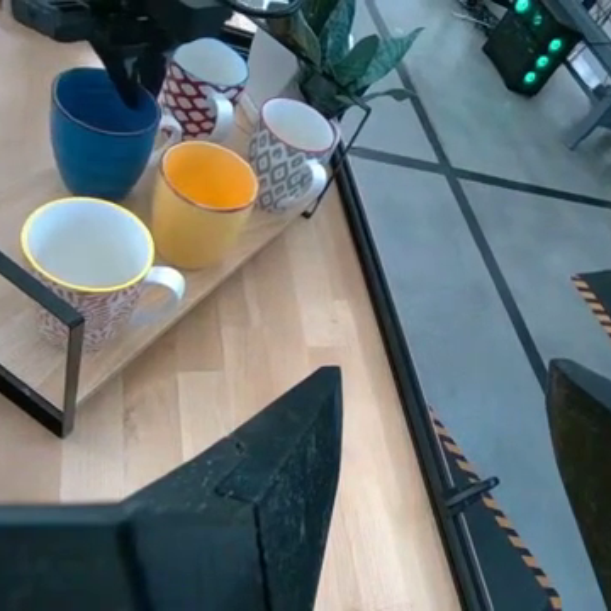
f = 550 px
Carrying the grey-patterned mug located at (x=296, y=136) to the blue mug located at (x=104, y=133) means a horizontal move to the left in the frame.
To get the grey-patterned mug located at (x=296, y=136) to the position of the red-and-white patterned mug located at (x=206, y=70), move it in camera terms 3.5 inches left, 2.5 inches up and 0.4 inches back.
